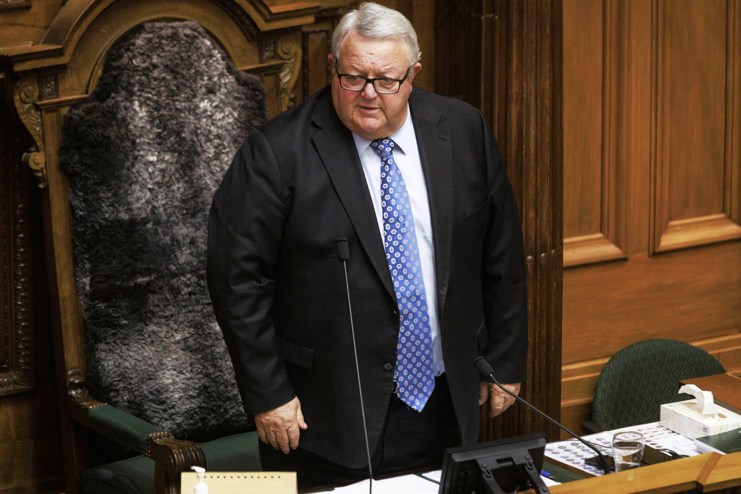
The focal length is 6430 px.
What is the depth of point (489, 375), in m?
11.554
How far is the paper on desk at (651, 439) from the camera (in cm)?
1173.3
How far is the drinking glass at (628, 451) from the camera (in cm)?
1154.2
